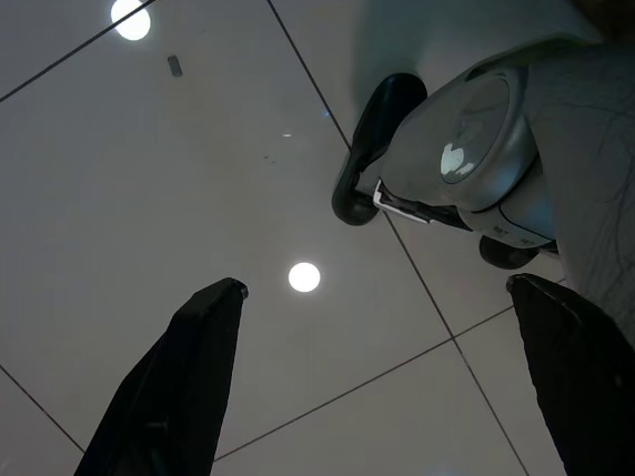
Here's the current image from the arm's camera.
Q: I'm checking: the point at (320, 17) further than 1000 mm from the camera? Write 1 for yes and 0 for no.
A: 0
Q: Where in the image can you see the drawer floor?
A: No drawer floor in view, so I can't say.
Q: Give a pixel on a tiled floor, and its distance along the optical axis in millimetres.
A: (141, 169), 566 mm
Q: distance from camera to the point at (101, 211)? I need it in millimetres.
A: 578 mm
